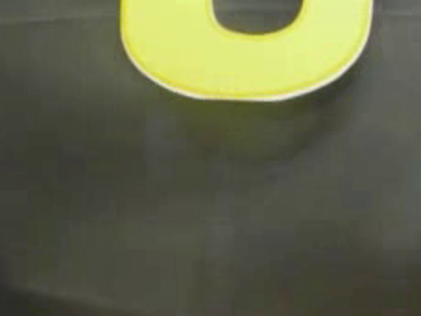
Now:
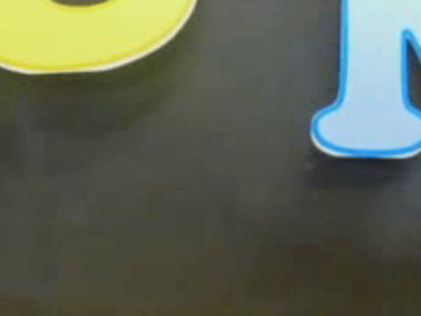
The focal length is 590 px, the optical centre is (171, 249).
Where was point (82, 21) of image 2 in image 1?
[251, 49]
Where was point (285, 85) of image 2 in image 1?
out of view
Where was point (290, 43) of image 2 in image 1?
out of view
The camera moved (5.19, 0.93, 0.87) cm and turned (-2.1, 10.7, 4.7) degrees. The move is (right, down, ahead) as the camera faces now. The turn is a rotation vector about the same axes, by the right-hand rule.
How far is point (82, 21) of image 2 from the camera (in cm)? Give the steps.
Same point in image 1: (251, 49)
Lens distortion: too large to triangulate
Depth: about 59.9 cm
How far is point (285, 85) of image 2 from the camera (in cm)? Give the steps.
Same point in image 1: out of view, so can't triangulate
Depth: about 58.6 cm
